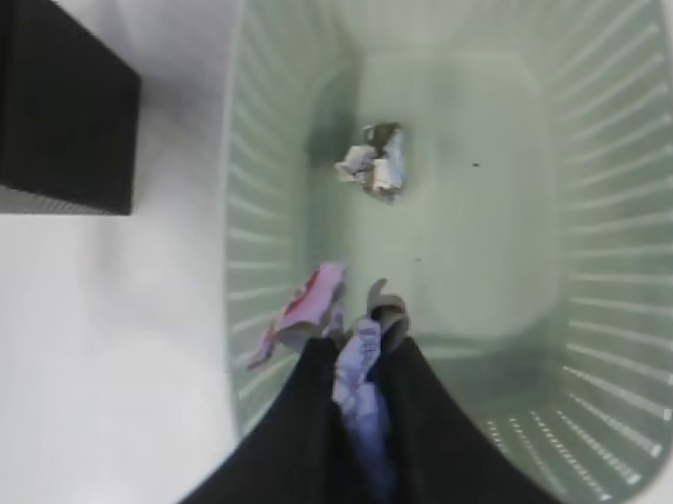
The vector from the green basket at (614, 264) to the spot at (262, 498) has a length of 0.22 metres.
The vector from the spot at (472, 41) to the spot at (610, 358) has a length of 0.16 metres.
The vector from the spot at (272, 489) to the spot at (91, 29) has a length of 0.30 metres.
The vector from the spot at (321, 17) to the spot at (529, 174) has a length of 0.12 metres.
The camera sees the green basket at (614, 264) at a depth of 0.25 metres.
The camera sees the spot at (272, 489) at a depth of 0.07 metres.
The camera sees the spot at (610, 358) at a depth of 0.25 metres.
The spot at (91, 29) is at a depth of 0.32 metres.
